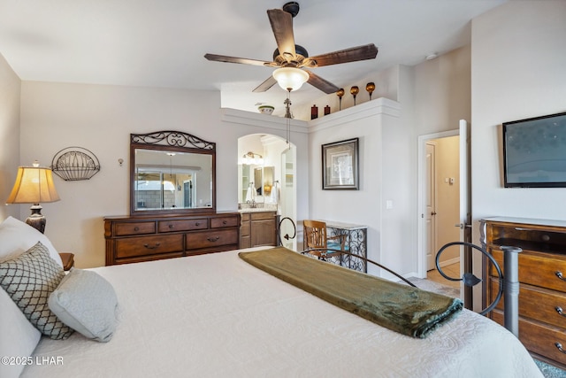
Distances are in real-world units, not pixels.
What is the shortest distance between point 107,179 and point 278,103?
3.19 m

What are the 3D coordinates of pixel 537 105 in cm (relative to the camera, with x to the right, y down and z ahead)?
(219, -71, 232)

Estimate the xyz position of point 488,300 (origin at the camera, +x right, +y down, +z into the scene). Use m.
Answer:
(1.72, 0.93, 2.26)

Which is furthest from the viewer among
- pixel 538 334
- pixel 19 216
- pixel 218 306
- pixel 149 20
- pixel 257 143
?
pixel 257 143

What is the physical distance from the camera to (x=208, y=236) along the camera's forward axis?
3678 millimetres

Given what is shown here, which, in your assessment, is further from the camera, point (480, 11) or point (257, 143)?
point (257, 143)

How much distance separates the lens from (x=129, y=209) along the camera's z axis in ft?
11.7

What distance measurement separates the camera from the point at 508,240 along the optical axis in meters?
2.37

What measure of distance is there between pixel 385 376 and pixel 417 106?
13.2 ft

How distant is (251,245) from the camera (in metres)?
4.97

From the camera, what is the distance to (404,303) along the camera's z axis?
127 centimetres

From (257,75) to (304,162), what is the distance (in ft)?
6.23

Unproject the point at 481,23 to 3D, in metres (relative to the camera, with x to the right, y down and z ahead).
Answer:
(1.97, -1.64, 2.68)

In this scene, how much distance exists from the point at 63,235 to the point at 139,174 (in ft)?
3.60

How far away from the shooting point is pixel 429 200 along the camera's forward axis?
4328 millimetres

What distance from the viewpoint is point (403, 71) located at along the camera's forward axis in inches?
154

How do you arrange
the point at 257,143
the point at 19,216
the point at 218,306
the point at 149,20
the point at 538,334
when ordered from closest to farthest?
the point at 218,306 < the point at 538,334 < the point at 149,20 < the point at 19,216 < the point at 257,143

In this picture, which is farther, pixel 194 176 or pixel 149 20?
pixel 194 176

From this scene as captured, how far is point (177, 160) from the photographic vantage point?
3885 millimetres

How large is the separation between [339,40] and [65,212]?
377 cm

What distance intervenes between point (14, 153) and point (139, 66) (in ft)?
5.34

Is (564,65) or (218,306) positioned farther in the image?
(564,65)

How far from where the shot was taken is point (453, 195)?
15.6ft
